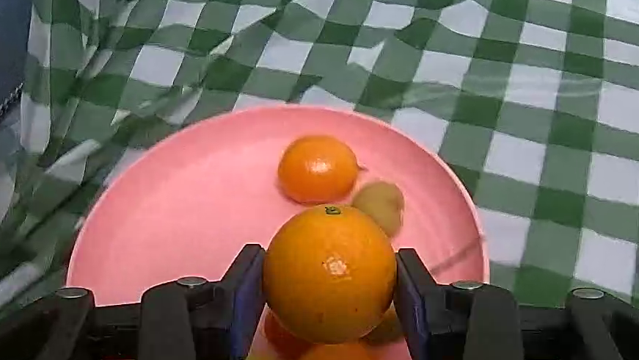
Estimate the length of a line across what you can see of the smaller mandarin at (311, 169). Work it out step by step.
Real size: about 4.3 cm
Endpoints: (276, 175), (358, 163)
Size in the image = sqrt((358 - 276)^2 + (175 - 163)^2) = 83 px
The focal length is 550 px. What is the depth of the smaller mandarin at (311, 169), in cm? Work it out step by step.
Distance from the camera = focal length * real size / size in the image = 550 * 4.3 / 83 = 28.5 cm
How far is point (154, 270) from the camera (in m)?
0.262
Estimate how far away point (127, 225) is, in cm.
27.4
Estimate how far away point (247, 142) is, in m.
0.313
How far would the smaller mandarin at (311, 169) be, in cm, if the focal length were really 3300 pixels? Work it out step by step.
Distance from the camera = focal length * real size / size in the image = 3300 * 4.3 / 83 = 171.0 cm
